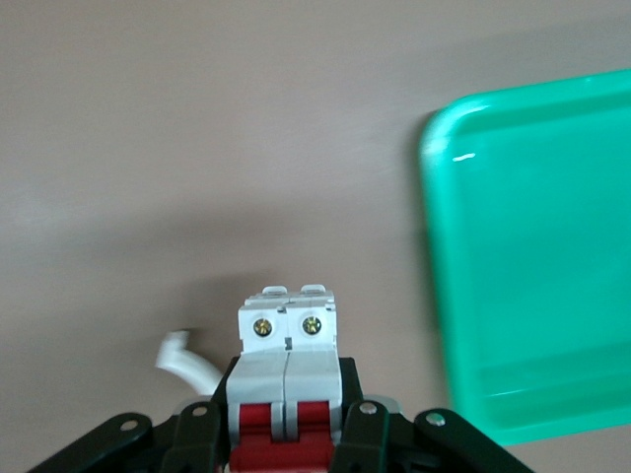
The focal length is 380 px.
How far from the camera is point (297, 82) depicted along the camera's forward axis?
27.2 centimetres

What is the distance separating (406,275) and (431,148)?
9.7cm

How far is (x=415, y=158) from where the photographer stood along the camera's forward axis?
0.933 ft

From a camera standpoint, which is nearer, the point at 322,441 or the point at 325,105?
the point at 322,441

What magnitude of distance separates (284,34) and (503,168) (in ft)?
0.621

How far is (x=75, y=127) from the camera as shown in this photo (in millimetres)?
267

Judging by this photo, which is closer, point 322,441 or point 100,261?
point 322,441

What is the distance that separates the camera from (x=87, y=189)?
10.75 inches

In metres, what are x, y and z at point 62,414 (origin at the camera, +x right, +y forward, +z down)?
(-0.199, 0.294, 0.137)

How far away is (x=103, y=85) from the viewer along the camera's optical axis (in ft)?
0.868

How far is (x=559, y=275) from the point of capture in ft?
0.996

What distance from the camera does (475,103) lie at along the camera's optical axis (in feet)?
0.834

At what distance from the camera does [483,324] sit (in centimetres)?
30.6

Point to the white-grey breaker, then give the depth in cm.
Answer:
(287, 339), 13.9 cm

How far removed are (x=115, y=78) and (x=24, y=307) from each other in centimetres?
18.2

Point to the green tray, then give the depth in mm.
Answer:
(532, 265), 301 mm

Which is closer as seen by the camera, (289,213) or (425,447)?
(425,447)

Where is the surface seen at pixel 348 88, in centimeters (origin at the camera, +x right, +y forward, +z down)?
(2.2, 27.5, -10.8)

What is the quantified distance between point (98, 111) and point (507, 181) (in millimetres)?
304
